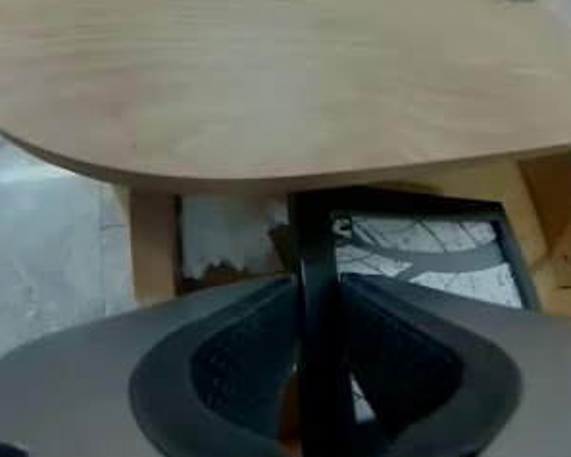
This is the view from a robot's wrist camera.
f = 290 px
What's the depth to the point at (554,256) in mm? around 224 millimeters
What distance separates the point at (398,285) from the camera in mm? around 98 millimeters
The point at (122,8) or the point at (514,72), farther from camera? the point at (514,72)
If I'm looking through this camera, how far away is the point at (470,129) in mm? around 104 millimeters
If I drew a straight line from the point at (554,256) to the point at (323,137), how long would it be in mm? around 290 millimeters
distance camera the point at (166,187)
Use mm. around 82 millimeters
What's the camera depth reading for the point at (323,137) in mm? around 89 millimeters
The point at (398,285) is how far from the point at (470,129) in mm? around 73 millimeters
